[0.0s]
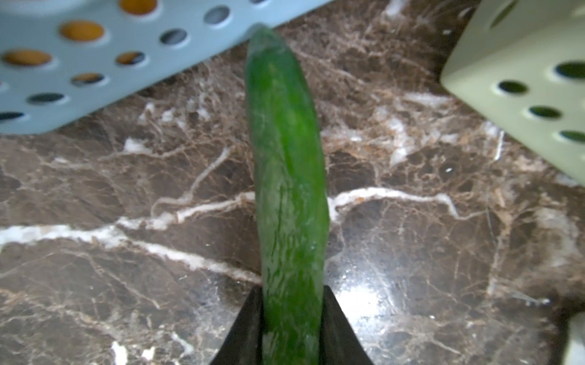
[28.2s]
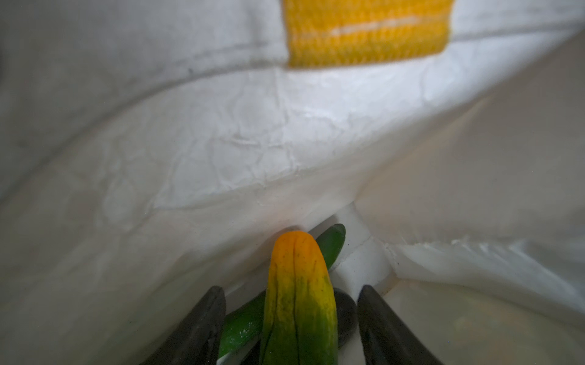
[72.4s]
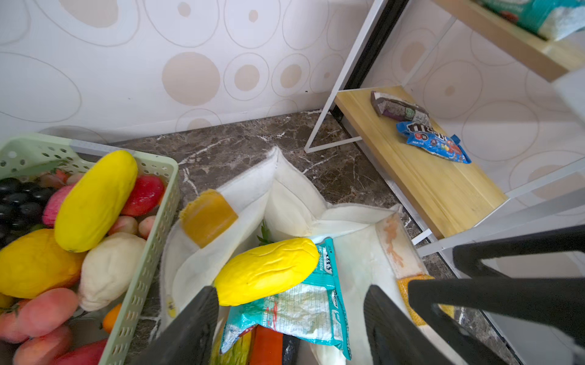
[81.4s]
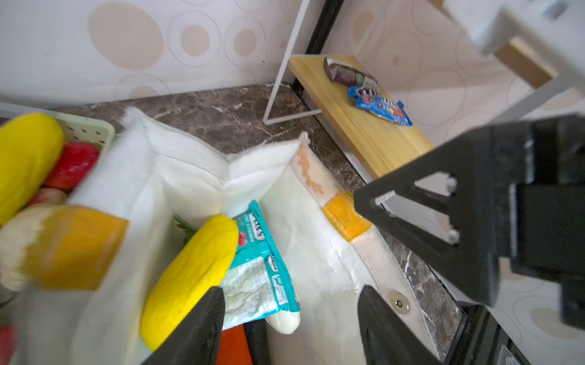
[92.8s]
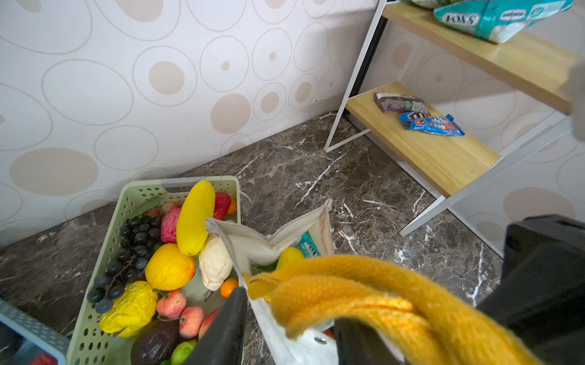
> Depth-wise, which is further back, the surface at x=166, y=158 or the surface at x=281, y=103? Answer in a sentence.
From the camera's viewpoint, the farther of the surface at x=166, y=158 and the surface at x=281, y=103 is the surface at x=281, y=103.
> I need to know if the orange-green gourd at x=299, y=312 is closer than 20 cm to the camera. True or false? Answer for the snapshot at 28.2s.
True.
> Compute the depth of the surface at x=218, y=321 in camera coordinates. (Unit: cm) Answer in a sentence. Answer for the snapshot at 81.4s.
Seen from the camera, the surface at x=218, y=321 lies at a depth of 8.7 cm.
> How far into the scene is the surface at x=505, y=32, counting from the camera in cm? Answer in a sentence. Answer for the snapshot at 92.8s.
The surface at x=505, y=32 has a depth from the camera of 26.8 cm.
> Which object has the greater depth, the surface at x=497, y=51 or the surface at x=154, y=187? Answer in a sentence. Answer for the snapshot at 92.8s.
Out of the surface at x=497, y=51 and the surface at x=154, y=187, the one further from the camera is the surface at x=154, y=187.
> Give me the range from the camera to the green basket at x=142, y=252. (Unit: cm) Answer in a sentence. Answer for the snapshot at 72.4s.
The distance from the camera to the green basket at x=142, y=252 comes out to 24.0 cm.
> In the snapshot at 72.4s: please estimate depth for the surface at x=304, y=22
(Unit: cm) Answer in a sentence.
The surface at x=304, y=22 appears at a camera distance of 40.7 cm.
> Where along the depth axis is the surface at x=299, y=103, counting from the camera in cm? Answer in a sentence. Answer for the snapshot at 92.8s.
The distance from the camera to the surface at x=299, y=103 comes out to 61.7 cm.
